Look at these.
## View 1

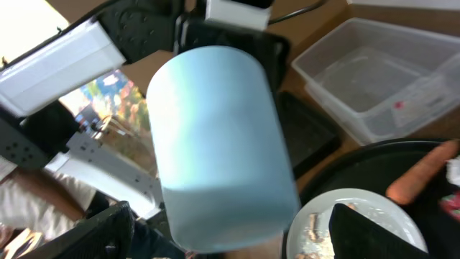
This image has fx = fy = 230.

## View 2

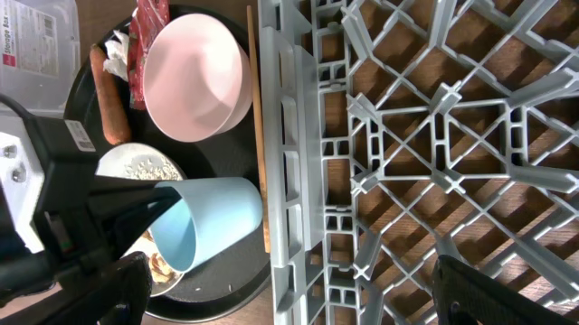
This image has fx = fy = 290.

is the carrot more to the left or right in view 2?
left
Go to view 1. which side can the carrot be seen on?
right
